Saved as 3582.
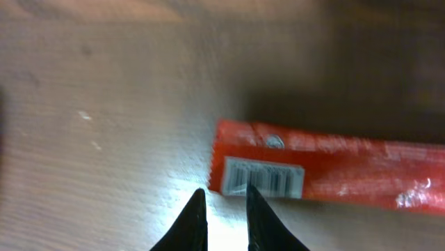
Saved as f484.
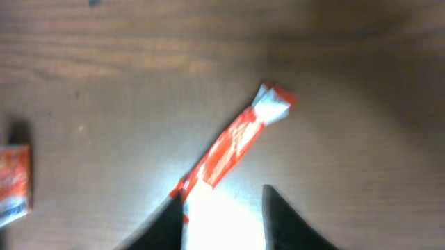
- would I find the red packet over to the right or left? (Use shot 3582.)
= right
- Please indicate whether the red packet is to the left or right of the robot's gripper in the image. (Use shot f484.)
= left
